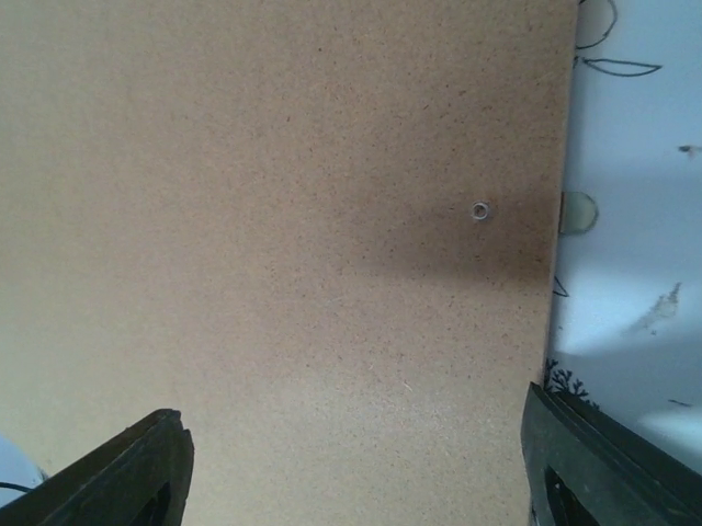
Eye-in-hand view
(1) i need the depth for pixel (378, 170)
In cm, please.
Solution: 10.8 centimetres.
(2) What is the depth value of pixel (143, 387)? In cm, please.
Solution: 20.7 centimetres.
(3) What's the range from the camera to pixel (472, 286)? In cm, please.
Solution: 10.0 centimetres.
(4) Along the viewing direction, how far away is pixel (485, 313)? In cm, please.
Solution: 9.9 centimetres.
